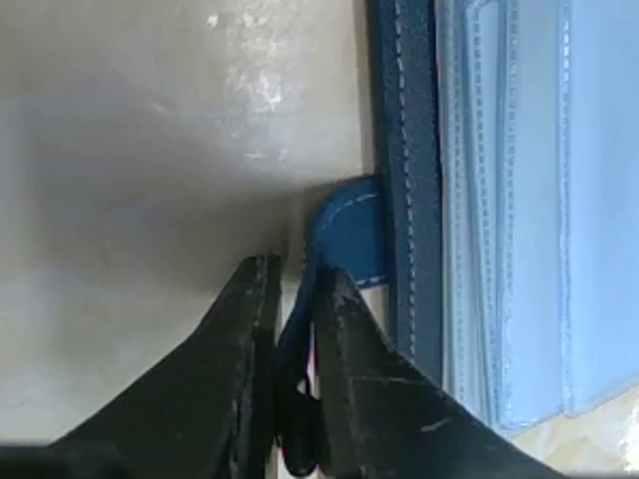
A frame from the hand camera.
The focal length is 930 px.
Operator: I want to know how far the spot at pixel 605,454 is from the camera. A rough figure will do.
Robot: about 22 centimeters
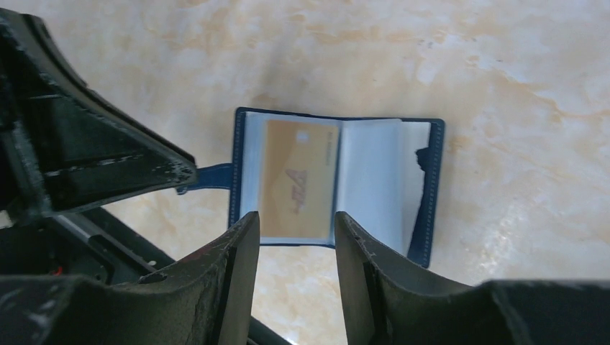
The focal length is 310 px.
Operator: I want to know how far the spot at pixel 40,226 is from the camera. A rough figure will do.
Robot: about 35 centimeters
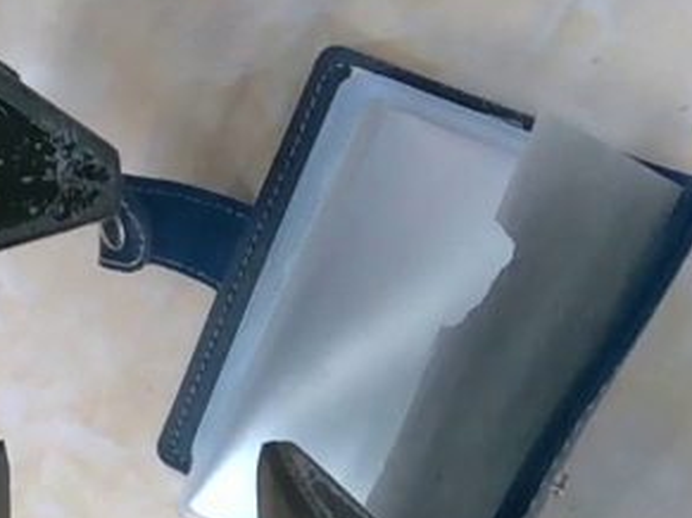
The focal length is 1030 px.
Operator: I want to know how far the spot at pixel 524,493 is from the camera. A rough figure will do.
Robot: about 19 centimeters
